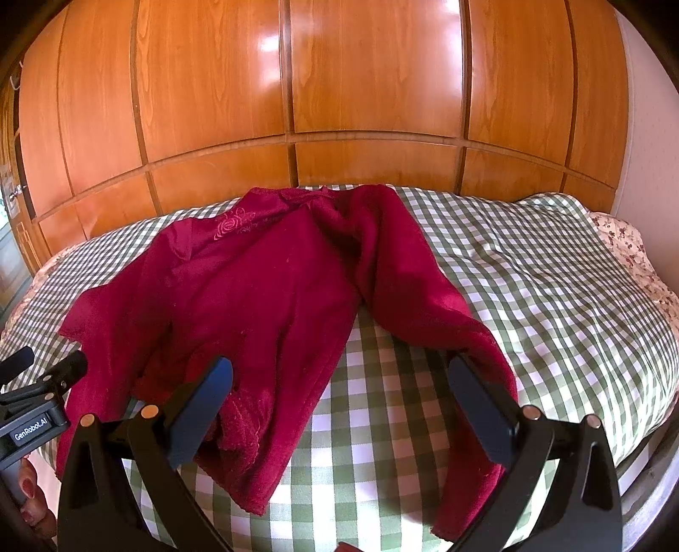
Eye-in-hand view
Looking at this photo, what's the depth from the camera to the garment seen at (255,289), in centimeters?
24.5 cm.
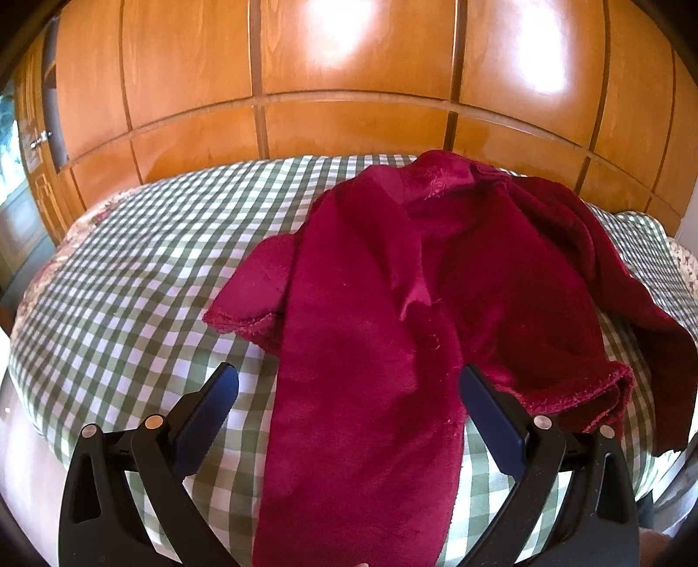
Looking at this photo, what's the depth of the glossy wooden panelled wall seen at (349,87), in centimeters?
39.4 cm.
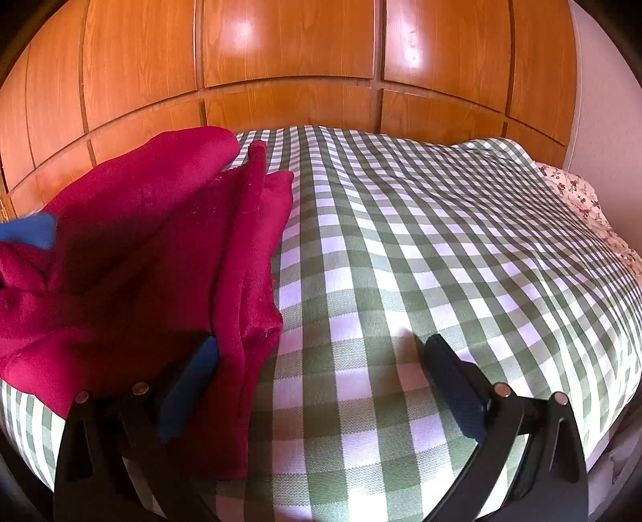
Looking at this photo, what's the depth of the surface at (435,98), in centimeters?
42.3 cm.
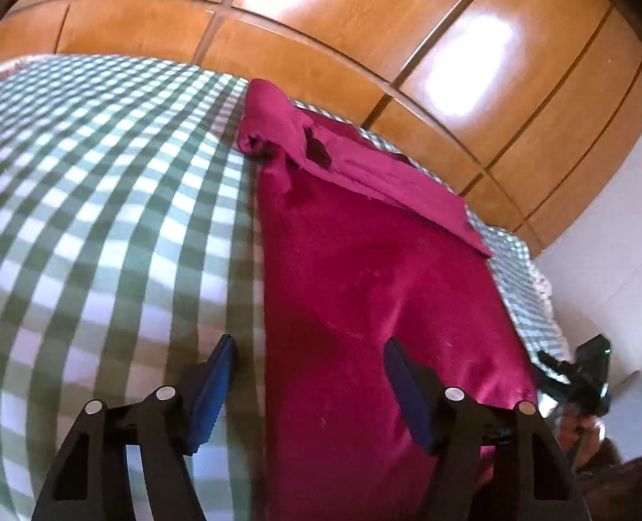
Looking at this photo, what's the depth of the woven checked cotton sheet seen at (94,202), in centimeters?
10.7 cm.
